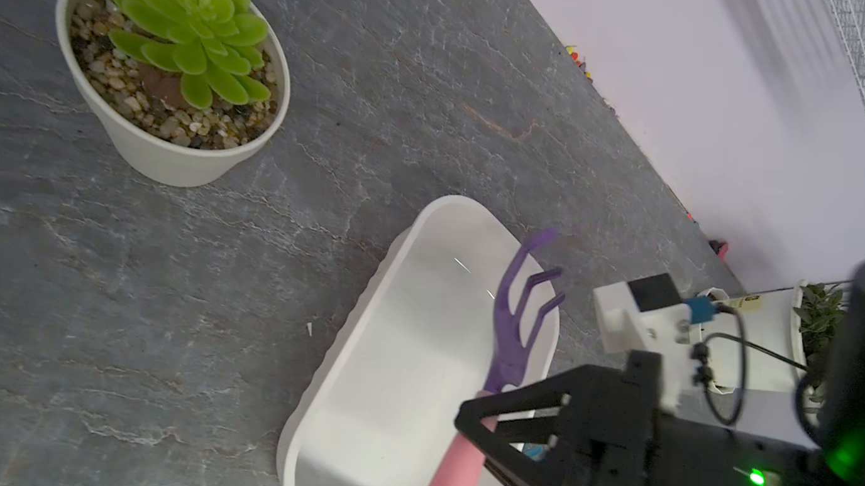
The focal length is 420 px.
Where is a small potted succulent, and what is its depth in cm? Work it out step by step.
Location: (174, 56)
Opposite edges: (90, 107), (252, 3)
Size in pixels = sqrt((252 - 90)**2 + (107 - 3)**2) = 193 px
Actual size ~ 8.3 cm
Distance = focal length * actual size / size in pixels = 420 * 8.3 / 193 = 18.1 cm
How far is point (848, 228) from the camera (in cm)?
67.5
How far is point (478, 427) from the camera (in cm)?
19.8
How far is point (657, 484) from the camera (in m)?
0.157
